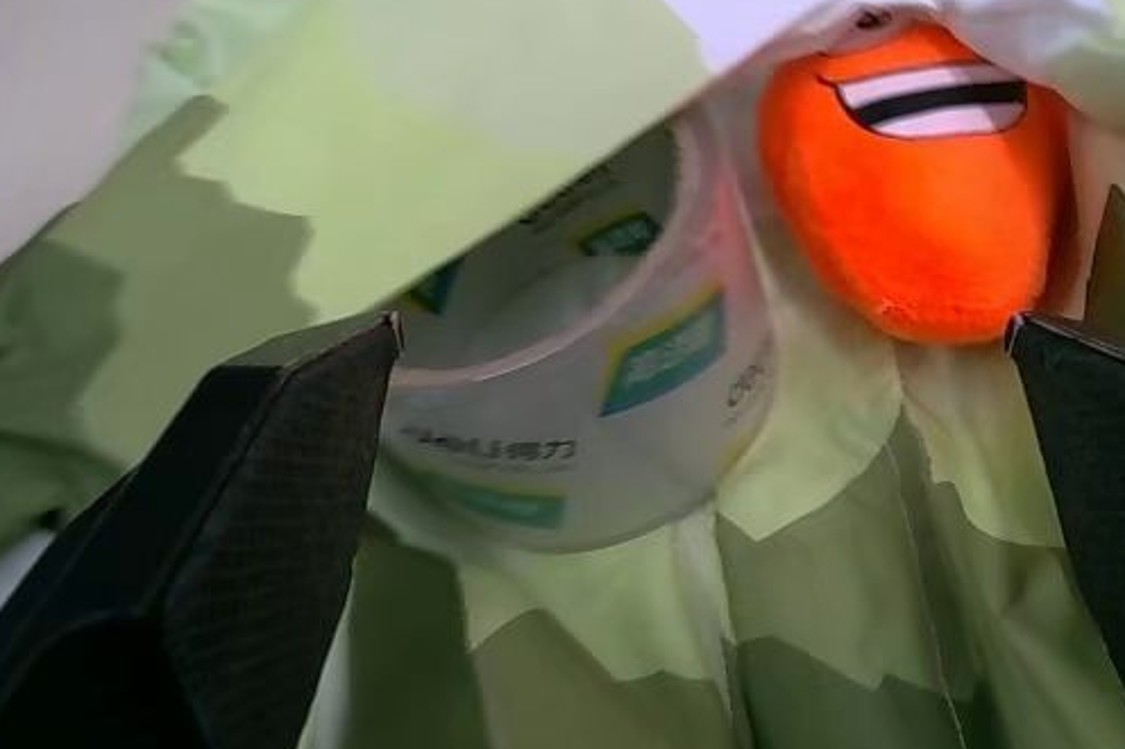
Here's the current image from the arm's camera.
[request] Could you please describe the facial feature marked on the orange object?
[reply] It has a wide, open mouth with white bands above and below a black stripe.
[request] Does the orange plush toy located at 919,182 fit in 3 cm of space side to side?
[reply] No.
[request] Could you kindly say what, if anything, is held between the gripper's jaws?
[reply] Nothing is gripped between them
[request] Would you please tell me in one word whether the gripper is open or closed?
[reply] Open
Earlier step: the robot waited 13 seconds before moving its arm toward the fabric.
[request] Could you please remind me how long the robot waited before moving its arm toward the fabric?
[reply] The robot waited 13 seconds.
